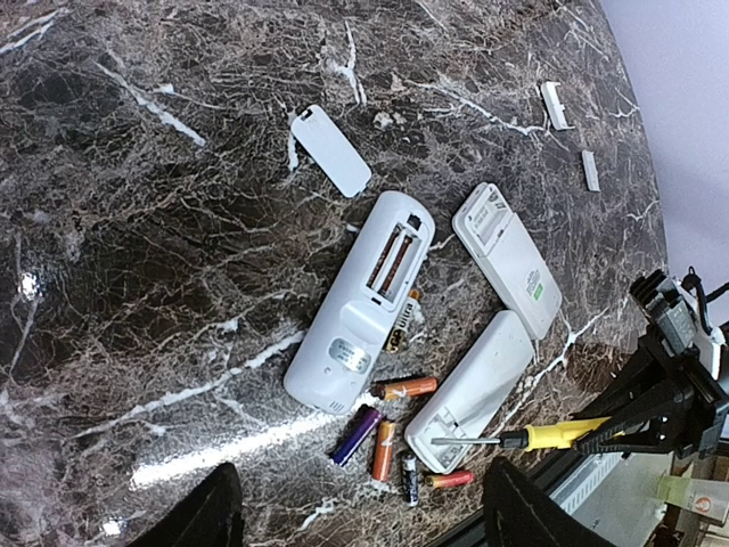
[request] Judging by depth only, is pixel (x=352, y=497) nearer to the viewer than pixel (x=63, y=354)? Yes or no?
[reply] no
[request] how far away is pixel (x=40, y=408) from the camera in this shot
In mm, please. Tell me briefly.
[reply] From the viewpoint of this photo, pixel (x=40, y=408) is 149 mm away.
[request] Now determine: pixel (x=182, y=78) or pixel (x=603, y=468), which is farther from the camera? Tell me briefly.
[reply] Out of pixel (x=182, y=78) and pixel (x=603, y=468), the one further from the camera is pixel (x=603, y=468).
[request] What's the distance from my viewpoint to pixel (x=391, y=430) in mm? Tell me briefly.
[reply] Pixel (x=391, y=430) lies at roughly 244 mm from the camera.
